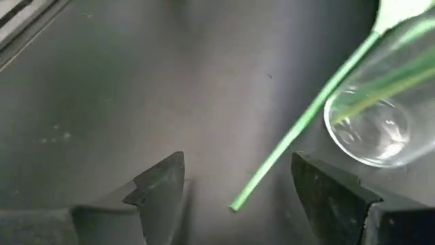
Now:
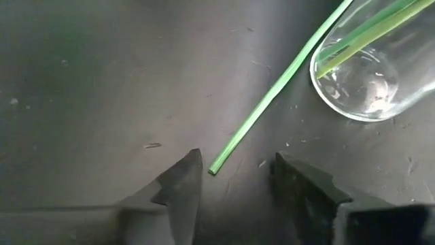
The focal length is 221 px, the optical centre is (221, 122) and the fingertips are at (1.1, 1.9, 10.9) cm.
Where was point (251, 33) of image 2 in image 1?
[270, 80]
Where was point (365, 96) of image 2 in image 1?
[378, 142]
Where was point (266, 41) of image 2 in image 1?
[284, 87]
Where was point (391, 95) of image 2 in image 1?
[404, 141]
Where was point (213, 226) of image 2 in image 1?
out of view
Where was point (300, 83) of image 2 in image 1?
[315, 128]
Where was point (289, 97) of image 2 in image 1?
[305, 141]
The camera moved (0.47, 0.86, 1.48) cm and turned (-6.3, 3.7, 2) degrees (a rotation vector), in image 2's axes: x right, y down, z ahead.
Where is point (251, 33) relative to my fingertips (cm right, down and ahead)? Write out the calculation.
In image 1: (270, 80)
Lens distortion: small
Without the rotation = (270, 80) rotated by (6.3, -3.7, -2) degrees = (254, 53)
Disparity in y = 53 - 33 = 20 px
Pixels from centre = 53 - 122 = -69 px
Depth = (focal length * move down - pixels from centre * move ahead) / disparity = (221 * 0.86 - (-69) * 1.48) / 20 = (190.06 - (-102.12)) / 20 = 292.18 / 20 = 14.6 cm
Right of the camera = (x - centre x) * depth / focal length = (251 - 221) * 14.6 / 221 = 2.0 cm
Down from the camera = (y - centre y) * depth / focal length = (33 - 122) * 14.6 / 221 = -5.9 cm
From the fingertips = (right, down, depth) - fingertips = (2.0, -5.9, 14.6) - (1.1, 1.9, 10.9) = (0.9, -7.8, 3.7) cm
Would the fingertips close on that exact spot? no
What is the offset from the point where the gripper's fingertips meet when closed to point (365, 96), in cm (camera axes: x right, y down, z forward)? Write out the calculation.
In image 1: (378, 142)
Lens distortion: small, but the point shifts too little to triangulate reliably
Depth by eye ≈ 11.7 cm
Right of the camera = (x - centre x) * depth / focal length = (365 - 221) * 11.7 / 221 = 7.6 cm
Down from the camera = (y - centre y) * depth / focal length = (96 - 122) * 11.7 / 221 = -1.4 cm
From the fingertips = (right, down, depth) - fingertips = (7.6, -1.4, 11.7) - (1.1, 1.9, 10.9) = (6.5, -3.3, 0.8) cm
Would the fingertips close on that exact spot? no
